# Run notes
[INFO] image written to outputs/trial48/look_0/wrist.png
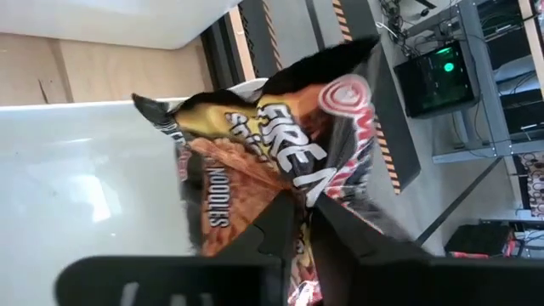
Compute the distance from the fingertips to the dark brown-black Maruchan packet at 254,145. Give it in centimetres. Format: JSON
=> {"estimate_cm": 3.0}
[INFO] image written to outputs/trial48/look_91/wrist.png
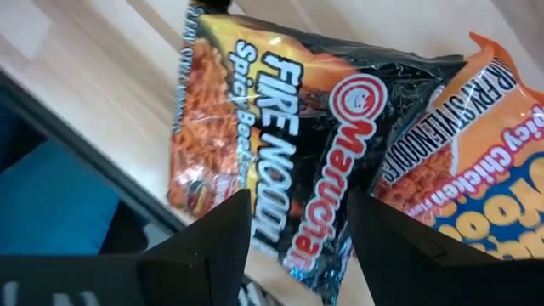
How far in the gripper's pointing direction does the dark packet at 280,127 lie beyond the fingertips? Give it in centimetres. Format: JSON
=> {"estimate_cm": 1.4}
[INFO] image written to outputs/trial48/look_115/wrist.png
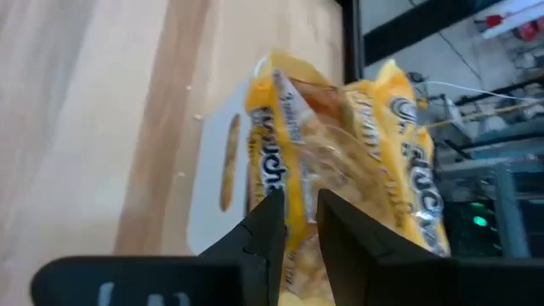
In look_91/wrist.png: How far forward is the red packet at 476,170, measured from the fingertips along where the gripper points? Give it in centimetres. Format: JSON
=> {"estimate_cm": 1.7}
